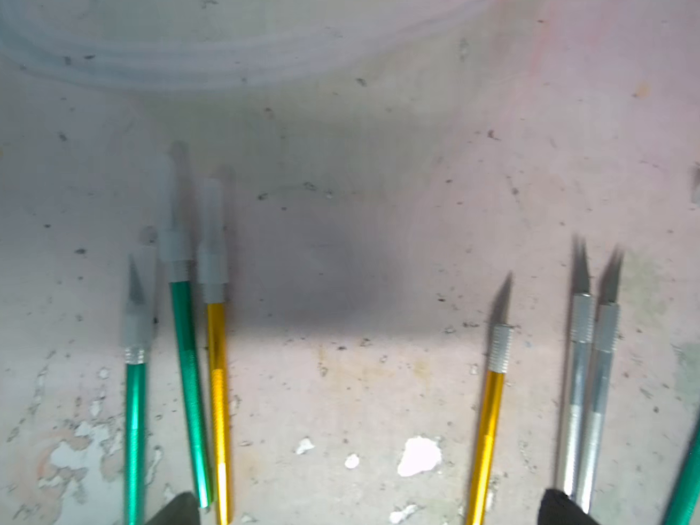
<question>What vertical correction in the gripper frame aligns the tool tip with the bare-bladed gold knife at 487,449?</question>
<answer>The gripper should go 4.7 cm down.</answer>
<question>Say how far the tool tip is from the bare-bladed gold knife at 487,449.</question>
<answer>9.1 cm in a straight line.</answer>
